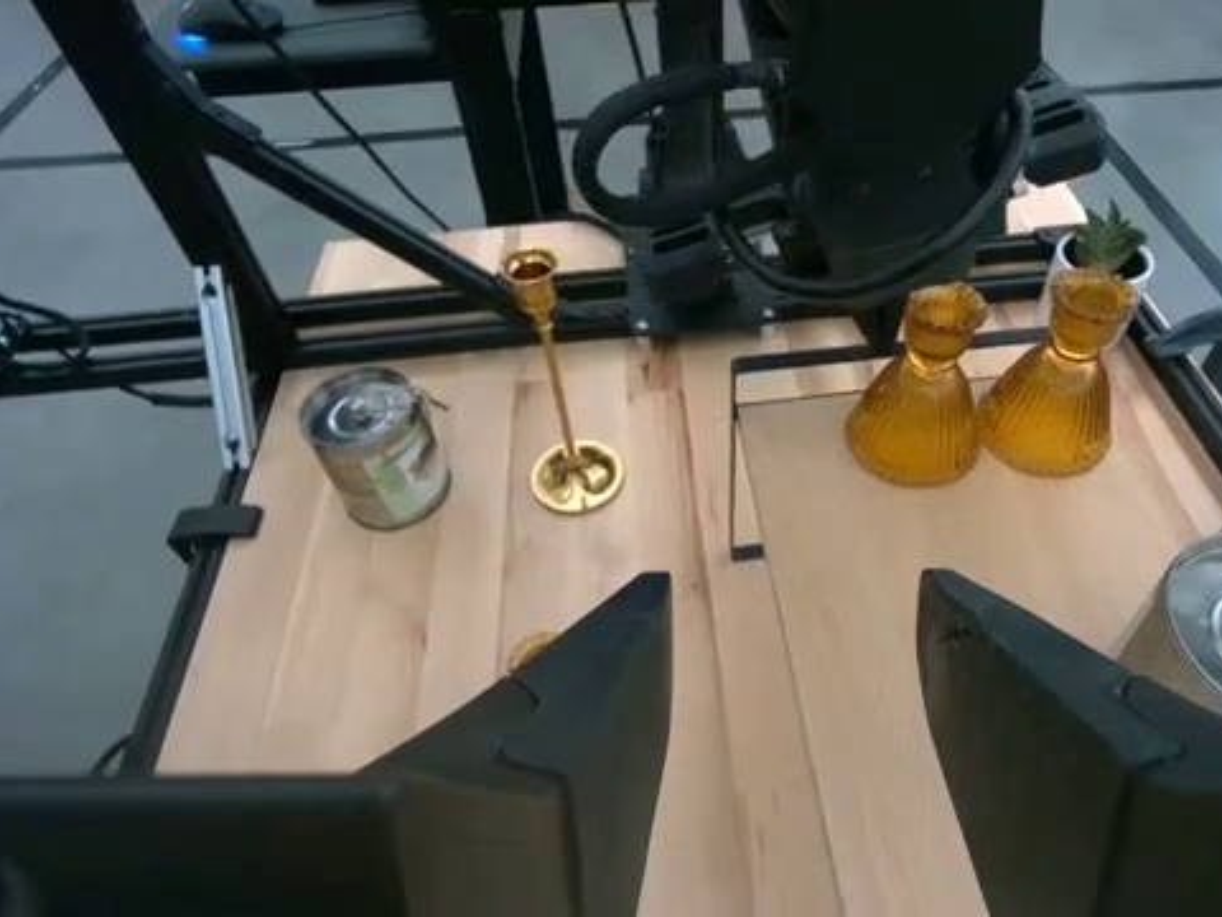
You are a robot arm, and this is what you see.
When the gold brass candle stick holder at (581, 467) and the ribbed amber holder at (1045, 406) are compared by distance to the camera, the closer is the ribbed amber holder.
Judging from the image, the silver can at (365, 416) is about 11.1 cm long.
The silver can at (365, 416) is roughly 7.4 cm across.
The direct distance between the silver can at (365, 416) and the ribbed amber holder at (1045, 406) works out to 41.5 cm.
